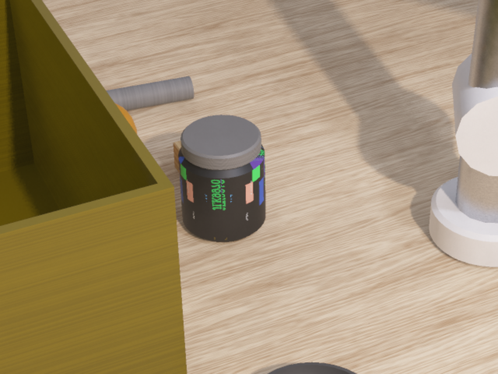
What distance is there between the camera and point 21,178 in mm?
1138

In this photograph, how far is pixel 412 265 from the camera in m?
1.021

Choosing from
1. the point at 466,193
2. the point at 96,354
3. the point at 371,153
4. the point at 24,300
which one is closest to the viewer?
the point at 24,300

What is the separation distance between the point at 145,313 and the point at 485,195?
350 mm

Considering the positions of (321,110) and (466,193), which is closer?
(466,193)

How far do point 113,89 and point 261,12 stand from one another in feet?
0.905

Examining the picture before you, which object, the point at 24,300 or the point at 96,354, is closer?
the point at 24,300

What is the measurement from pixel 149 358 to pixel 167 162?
0.376m

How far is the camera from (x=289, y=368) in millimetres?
883

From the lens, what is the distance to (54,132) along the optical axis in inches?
40.30

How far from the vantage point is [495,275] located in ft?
3.304

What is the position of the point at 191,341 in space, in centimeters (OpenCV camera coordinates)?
(-4.7, 12.5, 94.7)

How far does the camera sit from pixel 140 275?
0.770 m

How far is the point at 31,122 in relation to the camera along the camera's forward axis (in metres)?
1.115

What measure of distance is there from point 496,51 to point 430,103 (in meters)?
0.324

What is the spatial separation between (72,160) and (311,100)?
35.4 centimetres

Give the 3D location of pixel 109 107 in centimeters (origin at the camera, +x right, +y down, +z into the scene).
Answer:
(-9.9, -5.6, 82.3)

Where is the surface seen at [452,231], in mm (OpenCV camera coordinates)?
(176, 39, 1009)

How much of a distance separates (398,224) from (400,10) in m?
0.433

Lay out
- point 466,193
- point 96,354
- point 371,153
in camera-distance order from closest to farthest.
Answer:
point 96,354 < point 466,193 < point 371,153

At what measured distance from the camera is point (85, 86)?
863 mm

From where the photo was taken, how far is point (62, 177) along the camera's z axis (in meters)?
1.040

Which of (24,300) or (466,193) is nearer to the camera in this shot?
(24,300)
